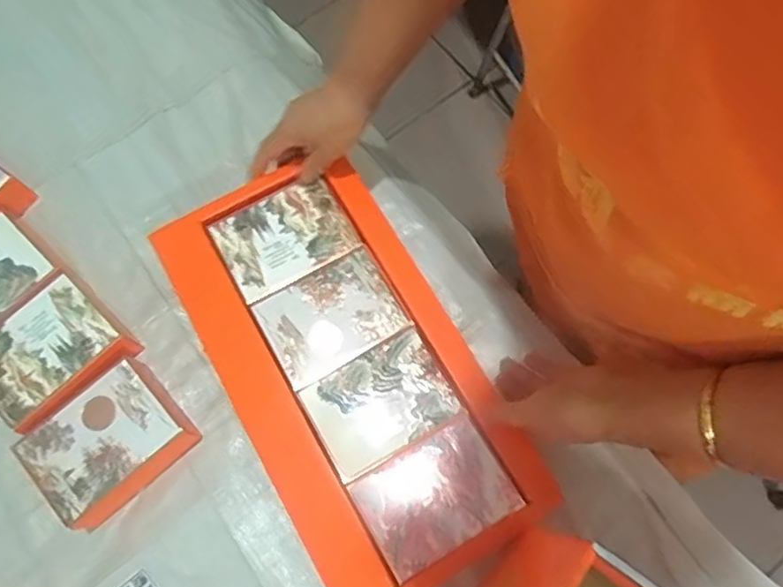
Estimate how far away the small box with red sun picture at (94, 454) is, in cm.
58.2
